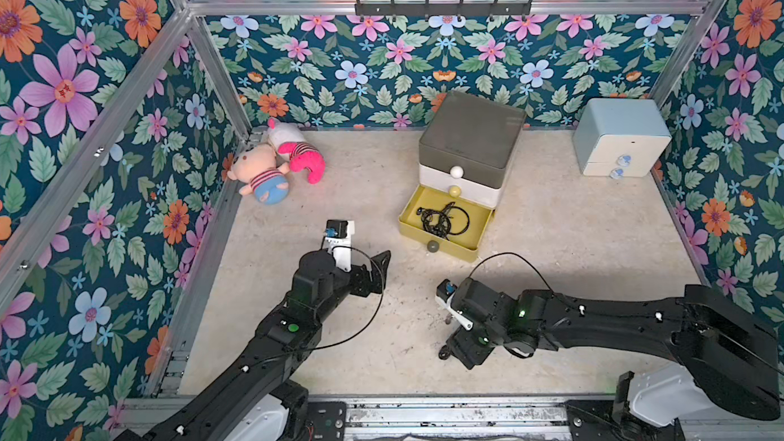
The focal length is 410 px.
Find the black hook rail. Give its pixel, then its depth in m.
(425, 10), 0.936 m
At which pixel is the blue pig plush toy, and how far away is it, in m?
(255, 164), 1.053 m
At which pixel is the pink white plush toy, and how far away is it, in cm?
(290, 142), 106.6 cm
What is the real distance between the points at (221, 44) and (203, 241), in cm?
50.2
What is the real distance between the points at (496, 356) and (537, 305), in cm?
28.6
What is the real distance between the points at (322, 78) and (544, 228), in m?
0.70
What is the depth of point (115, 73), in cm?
76.7
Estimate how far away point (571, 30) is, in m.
1.02
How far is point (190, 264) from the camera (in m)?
1.01
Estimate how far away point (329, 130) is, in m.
1.25
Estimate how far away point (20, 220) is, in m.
0.59
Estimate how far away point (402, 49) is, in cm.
106.0
